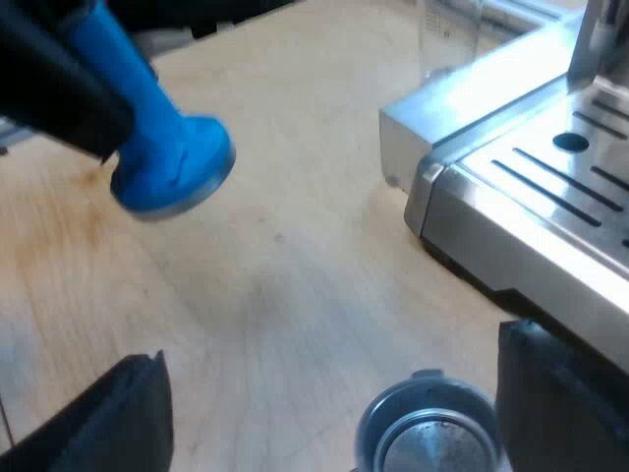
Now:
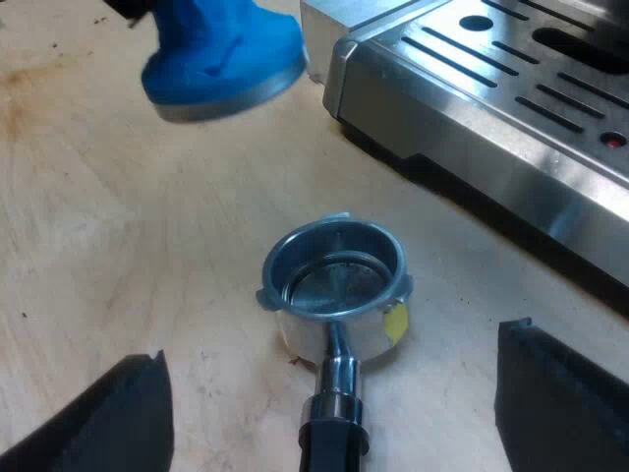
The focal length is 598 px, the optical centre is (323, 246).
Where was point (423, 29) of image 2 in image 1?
[513, 149]
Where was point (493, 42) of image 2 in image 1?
[592, 168]
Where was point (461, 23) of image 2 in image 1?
[554, 142]
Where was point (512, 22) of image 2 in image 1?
[609, 141]
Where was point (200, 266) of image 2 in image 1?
[283, 407]
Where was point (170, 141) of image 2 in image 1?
[247, 253]
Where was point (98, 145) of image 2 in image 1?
[176, 257]
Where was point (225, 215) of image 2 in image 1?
[306, 344]
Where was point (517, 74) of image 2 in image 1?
[621, 209]
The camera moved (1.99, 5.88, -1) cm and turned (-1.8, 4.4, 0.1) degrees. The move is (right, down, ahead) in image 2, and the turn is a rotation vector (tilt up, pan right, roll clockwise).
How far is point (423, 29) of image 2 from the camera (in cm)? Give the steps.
Match in image 1: (513, 149)
Lens distortion: small
Without the rotation = (513, 149) rotated by (1.8, -4.4, -0.1) degrees = (464, 132)
Shift in y = 132 - 29 = 103 px
Pixels from centre = 132 - 246 = -114 px
Depth = (focal length * move down - pixels from centre * move ahead) / shift = (598 * 5.88 - (-114) * (-1)) / 103 = (3516.24 - 114) / 103 = 3402.24 / 103 = 33.0 cm
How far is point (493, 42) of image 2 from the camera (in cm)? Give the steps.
Match in image 1: (592, 168)
Lens distortion: small
Without the rotation = (592, 168) rotated by (1.8, -4.4, -0.1) degrees = (539, 151)
Shift in y = 151 - 42 = 109 px
Pixels from centre = 151 - 246 = -95 px
Depth = (focal length * move down - pixels from centre * move ahead) / shift = (598 * 5.88 - (-95) * (-1)) / 109 = (3516.24 - 95) / 109 = 3421.24 / 109 = 31.4 cm
